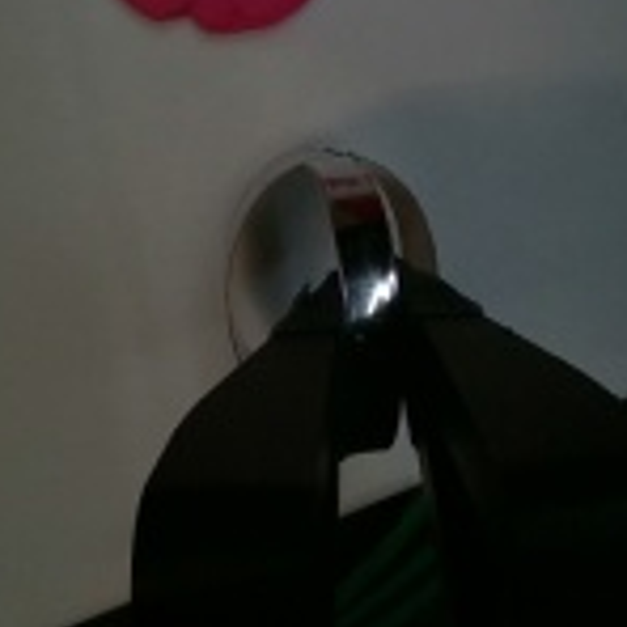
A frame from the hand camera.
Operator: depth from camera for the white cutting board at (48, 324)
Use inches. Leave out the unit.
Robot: 7.9
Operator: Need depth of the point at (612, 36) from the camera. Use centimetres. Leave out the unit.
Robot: 20.6
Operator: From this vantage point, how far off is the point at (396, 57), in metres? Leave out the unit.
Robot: 0.201
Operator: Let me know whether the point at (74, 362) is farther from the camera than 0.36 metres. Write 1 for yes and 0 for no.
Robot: 0
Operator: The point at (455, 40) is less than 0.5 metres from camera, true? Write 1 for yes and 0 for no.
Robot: 1
